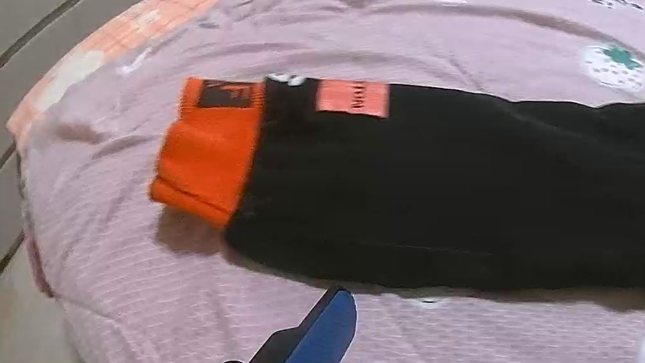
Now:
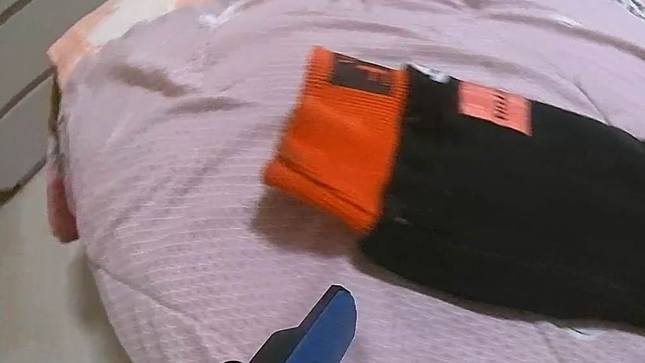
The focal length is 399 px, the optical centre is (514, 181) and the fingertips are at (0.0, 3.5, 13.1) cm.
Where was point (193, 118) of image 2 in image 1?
[111, 158]
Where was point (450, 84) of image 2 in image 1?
[308, 85]
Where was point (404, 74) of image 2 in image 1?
[262, 85]
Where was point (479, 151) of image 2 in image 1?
[336, 142]
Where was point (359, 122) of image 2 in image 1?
[221, 136]
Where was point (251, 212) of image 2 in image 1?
[154, 227]
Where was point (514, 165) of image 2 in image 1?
[372, 149]
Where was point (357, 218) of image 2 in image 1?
[219, 218]
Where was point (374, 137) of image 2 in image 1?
[234, 146]
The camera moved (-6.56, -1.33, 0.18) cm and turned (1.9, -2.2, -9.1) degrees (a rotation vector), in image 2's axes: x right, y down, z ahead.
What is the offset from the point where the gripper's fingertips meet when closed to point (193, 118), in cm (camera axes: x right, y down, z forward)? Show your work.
Same point in image 1: (111, 158)
Lens distortion: too large to triangulate
Estimated depth ≈ 15.2 cm
Right of the camera ≈ -16.3 cm
Down from the camera ≈ -3.2 cm
From the fingertips = (right, down, depth) - fingertips = (-16.3, -3.2, 15.2) - (0.0, 3.5, 13.1) = (-16.3, -6.7, 2.1) cm
Between the fingers? no
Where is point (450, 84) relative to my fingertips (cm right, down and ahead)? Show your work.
Same point in image 1: (308, 85)
Lens distortion: too large to triangulate
Estimated depth ≈ 20.6 cm
Right of the camera ≈ -3.4 cm
Down from the camera ≈ -5.2 cm
From the fingertips = (right, down, depth) - fingertips = (-3.4, -5.2, 20.6) - (0.0, 3.5, 13.1) = (-3.4, -8.7, 7.5) cm
Between the fingers? no
